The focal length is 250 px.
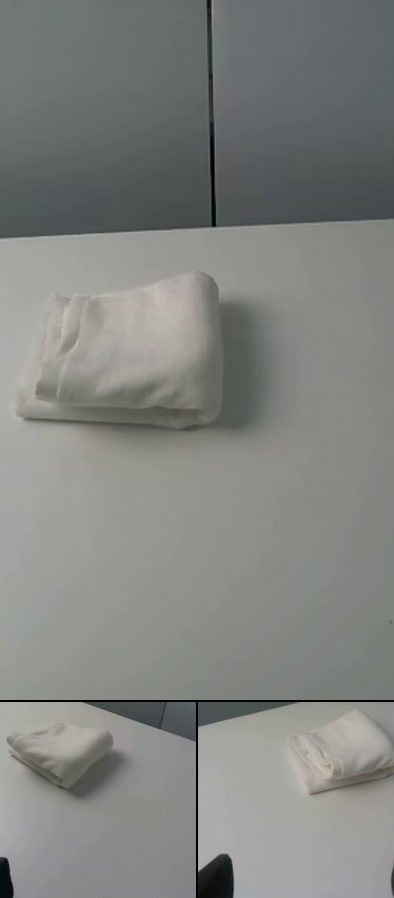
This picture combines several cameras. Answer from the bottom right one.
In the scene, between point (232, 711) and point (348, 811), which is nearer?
point (348, 811)

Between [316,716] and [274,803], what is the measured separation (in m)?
0.289

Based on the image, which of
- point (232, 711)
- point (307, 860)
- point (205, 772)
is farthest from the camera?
point (232, 711)

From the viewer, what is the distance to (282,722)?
623 millimetres

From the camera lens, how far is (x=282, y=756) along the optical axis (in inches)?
21.47

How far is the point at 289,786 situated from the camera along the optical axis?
0.494 metres

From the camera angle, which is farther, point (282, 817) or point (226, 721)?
point (226, 721)

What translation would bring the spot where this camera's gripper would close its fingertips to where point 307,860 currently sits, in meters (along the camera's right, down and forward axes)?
(0.011, 0.066, 0.272)

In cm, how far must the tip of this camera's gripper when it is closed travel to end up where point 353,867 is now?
28.5

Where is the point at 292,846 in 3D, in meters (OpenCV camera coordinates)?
(-0.005, 0.078, 0.410)

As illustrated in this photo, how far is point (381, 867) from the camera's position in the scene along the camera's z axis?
385 millimetres

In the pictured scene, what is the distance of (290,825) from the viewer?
0.436 m

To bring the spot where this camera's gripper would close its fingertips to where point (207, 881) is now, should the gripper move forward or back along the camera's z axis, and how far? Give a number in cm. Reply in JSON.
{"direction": "back", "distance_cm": 2.8}

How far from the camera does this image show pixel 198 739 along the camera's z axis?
0.588m

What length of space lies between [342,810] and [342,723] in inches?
8.65

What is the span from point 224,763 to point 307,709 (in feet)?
0.882

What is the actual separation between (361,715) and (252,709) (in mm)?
328

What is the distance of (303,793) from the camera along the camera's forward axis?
18.94 inches

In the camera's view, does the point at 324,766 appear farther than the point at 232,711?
No

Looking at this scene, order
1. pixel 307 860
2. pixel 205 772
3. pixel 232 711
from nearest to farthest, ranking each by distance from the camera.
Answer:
1. pixel 307 860
2. pixel 205 772
3. pixel 232 711

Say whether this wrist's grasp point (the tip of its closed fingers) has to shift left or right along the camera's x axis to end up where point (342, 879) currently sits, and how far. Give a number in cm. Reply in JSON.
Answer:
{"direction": "right", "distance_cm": 6.4}

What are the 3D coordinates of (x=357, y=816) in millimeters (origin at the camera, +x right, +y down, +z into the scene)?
(111, 30, 444)

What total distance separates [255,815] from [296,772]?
0.130m

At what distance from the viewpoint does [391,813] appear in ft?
1.467

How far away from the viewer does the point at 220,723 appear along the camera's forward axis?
624 millimetres

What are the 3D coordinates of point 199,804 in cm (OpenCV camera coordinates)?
(-17.9, 0.9, 47.0)

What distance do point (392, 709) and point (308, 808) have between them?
39.1cm
